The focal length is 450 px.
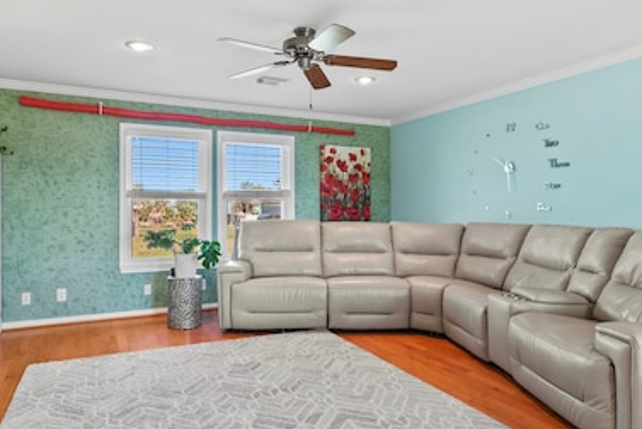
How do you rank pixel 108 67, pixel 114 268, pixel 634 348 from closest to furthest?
pixel 634 348
pixel 108 67
pixel 114 268

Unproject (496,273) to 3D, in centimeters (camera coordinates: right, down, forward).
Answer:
(153, 51, 407)

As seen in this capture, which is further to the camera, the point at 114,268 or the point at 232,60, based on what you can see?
the point at 114,268

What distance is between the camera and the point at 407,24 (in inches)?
119

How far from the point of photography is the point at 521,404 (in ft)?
9.10

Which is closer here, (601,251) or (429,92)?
(601,251)

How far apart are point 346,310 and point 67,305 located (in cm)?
280

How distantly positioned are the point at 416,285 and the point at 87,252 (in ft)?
10.8

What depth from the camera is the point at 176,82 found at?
433 cm

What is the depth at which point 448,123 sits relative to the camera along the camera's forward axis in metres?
5.35

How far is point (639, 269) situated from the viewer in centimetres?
289

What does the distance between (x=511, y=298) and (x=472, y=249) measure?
1332 millimetres

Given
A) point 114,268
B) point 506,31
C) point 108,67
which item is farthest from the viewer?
point 114,268

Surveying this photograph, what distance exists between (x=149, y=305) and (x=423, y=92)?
3.71 metres

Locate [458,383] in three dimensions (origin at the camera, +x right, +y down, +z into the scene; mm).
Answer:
(910, 1126, 3088)

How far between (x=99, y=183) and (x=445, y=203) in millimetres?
3853

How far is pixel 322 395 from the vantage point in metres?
2.81

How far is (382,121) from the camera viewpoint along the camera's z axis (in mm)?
6261

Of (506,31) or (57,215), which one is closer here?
(506,31)

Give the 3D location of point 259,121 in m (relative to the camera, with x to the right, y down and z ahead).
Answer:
(-0.74, -1.11, 5.38)

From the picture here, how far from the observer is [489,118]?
480 centimetres

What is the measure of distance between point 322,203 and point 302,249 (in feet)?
4.26

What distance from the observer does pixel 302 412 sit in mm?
2572
